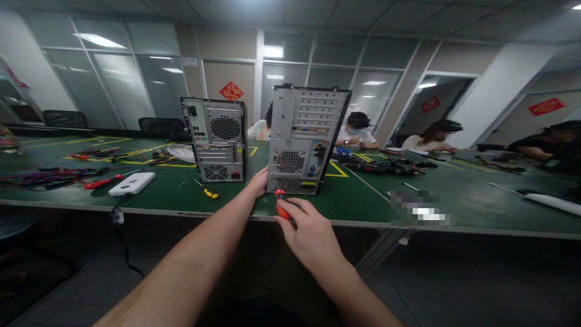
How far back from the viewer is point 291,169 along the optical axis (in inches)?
17.71

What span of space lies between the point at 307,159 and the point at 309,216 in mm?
243

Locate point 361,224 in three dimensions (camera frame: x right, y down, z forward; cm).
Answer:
(20.3, 23.7, 43.6)

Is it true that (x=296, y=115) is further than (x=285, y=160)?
No

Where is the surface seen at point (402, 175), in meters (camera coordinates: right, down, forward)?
(0.568, 0.086, 0.809)

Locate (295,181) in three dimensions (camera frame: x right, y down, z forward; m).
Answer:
(0.014, 0.079, 0.481)

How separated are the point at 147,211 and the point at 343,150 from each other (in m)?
1.15

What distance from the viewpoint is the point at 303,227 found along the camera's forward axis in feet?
0.71

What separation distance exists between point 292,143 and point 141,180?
530mm

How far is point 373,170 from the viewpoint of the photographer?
788mm

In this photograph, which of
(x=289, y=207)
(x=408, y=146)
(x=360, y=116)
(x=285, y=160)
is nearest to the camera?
(x=289, y=207)

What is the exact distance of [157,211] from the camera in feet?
1.15

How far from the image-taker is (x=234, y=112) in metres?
0.42

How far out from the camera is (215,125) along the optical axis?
16.71 inches

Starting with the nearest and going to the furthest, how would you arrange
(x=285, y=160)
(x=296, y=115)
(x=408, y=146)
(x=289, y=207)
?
(x=289, y=207) → (x=296, y=115) → (x=285, y=160) → (x=408, y=146)

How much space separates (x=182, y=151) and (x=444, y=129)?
2.22m

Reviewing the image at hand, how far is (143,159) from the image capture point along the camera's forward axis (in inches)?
26.63

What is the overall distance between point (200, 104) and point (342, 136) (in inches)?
58.70

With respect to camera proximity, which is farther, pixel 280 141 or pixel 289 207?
pixel 280 141

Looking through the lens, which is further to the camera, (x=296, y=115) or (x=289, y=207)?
(x=296, y=115)

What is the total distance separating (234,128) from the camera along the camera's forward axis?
0.44m

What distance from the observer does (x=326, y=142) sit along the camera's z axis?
0.42 m

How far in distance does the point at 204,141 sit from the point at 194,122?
3.07 inches
